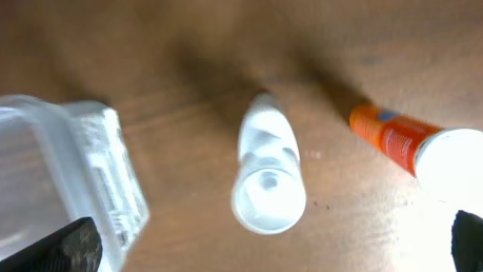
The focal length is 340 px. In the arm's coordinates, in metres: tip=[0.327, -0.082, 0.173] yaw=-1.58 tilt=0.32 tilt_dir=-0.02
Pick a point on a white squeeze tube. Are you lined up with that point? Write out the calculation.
White squeeze tube: pixel (268, 190)
Going straight down, the gripper lands at: (261, 173)
Offset right in the image ≈ 0.004 m
Offset up in the image ≈ -0.008 m
Image right, in the arm's axes = (cos(yaw), sin(yaw)) = (cos(-1.58), sin(-1.58)) = (-0.009, -1.000)
Image up, in the arm's axes = (-sin(yaw), cos(yaw)) = (1.000, -0.009)
Move = offset right × image right + offset up × image up = 0.004 × (-0.009, -1.000) + (-0.008) × (1.000, -0.009) = (-0.008, -0.004) m
Goal = tip + move = (0.327, -0.082) + (-0.008, -0.004) = (0.319, -0.086) m
Length of the move = √((-0.008)² + (-0.004)²) = 0.009 m
Lined up (within 0.02 m)? 0.009 < 0.02, so yes
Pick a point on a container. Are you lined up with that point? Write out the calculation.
Container: pixel (29, 169)
Going straight down, the gripper lands at: (261, 173)
Offset right in the image ≈ -0.194 m
Offset up in the image ≈ -0.035 m
Image right, in the arm's axes = (cos(yaw), sin(yaw)) = (cos(-1.58), sin(-1.58)) = (-0.009, -1.000)
Image up, in the arm's axes = (-sin(yaw), cos(yaw)) = (1.000, -0.009)
Move = offset right × image right + offset up × image up = -0.194 × (-0.009, -1.000) + (-0.035) × (1.000, -0.009) = (-0.033, 0.194) m
Goal = tip + move = (0.327, -0.082) + (-0.033, 0.194) = (0.294, 0.112) m
Length of the move = √((-0.033)² + 0.194²) = 0.197 m
Lined up (within 0.02 m)? 0.197 ≥ 0.02, so no
